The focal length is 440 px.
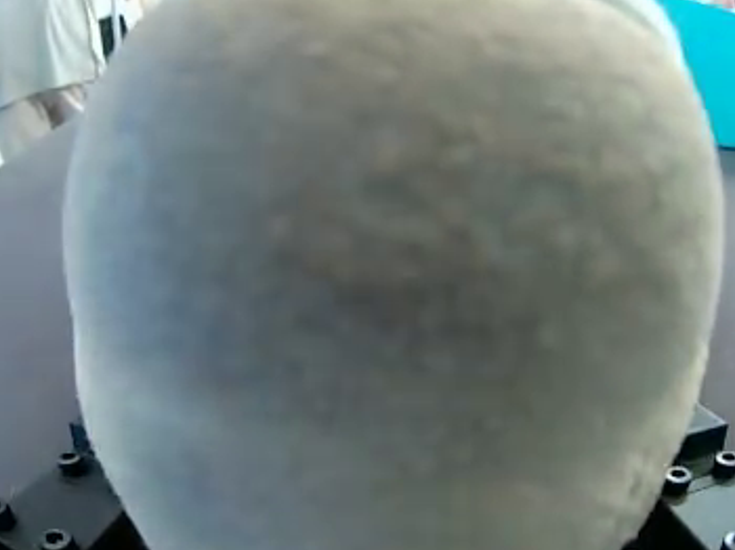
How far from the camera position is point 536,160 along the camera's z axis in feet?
0.11

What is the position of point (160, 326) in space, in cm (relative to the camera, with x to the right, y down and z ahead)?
(-2.0, 0.5, 4.0)

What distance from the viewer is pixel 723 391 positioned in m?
0.12

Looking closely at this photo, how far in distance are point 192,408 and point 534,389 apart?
3.4cm

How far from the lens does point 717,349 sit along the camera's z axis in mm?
138

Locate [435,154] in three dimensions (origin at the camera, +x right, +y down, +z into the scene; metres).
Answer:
(0.005, -0.010, 0.034)

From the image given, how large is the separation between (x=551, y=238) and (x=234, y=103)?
3.0 centimetres

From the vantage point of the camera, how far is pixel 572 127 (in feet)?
0.11

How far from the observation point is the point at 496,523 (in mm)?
41

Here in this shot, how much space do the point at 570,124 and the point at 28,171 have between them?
1.518 feet

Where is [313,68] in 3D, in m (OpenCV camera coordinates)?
(-0.005, -0.017, 0.033)

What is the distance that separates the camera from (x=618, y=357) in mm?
39

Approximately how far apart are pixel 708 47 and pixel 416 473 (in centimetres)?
42.8

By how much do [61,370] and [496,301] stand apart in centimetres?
17.7

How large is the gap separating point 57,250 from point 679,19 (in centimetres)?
48.8

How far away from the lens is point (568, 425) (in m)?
0.04

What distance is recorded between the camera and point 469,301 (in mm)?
37

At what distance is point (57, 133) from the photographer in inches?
16.73
